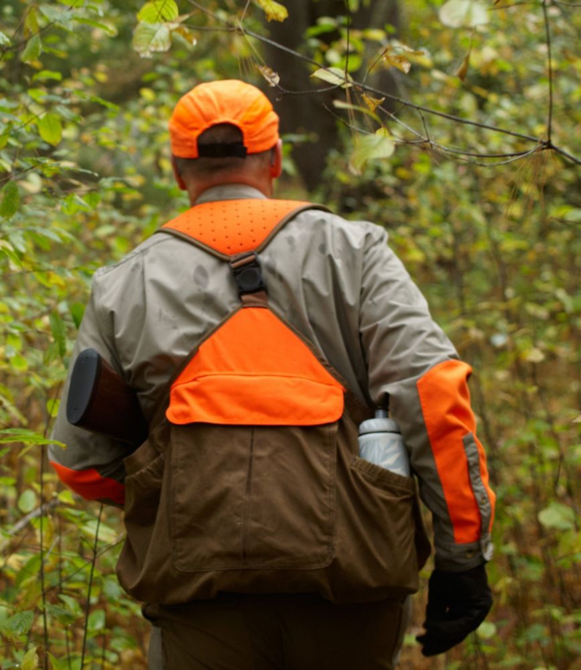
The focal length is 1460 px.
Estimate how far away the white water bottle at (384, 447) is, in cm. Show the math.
Edge pixels: (379, 409), (401, 476)
Physical size ≈ 18.5 cm
Apparent size = √((401 − 379)² + (476 − 409)²) = 71 px
Distance = focal length × physical size / apparent size = 1460 × 18.5 / 71 = 380.4 cm
